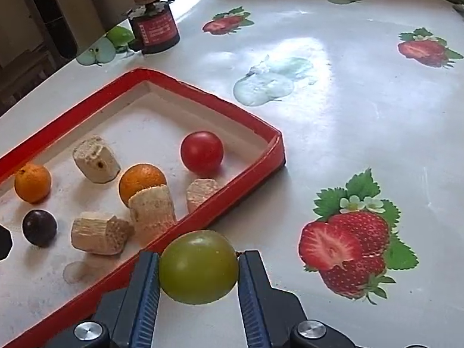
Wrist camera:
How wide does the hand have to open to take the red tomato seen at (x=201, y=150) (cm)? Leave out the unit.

3.3

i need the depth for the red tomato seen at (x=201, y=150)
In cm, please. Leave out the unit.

26.3

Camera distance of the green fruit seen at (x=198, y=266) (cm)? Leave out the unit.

11.4

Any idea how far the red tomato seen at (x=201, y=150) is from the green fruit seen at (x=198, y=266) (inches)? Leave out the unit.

6.1

